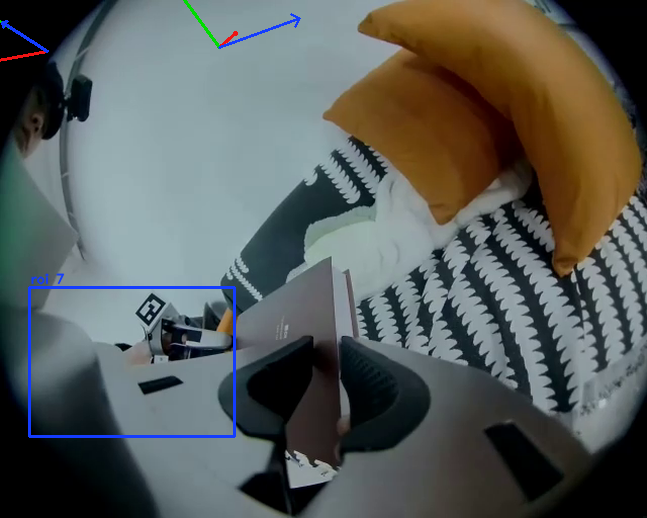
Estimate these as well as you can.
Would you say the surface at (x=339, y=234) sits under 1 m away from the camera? Yes
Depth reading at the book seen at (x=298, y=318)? Around 0.130 m
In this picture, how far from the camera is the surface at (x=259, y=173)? Around 0.467 m
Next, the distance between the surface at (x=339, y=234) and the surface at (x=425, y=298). Around 0.275 m
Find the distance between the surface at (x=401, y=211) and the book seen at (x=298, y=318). Around 0.331 m
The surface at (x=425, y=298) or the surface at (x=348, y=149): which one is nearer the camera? The surface at (x=425, y=298)
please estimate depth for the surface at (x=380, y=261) Around 0.339 m
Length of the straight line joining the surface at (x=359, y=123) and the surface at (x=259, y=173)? Around 0.369 m
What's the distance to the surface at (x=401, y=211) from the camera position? Around 0.333 m
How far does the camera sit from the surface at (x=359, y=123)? Around 0.263 m
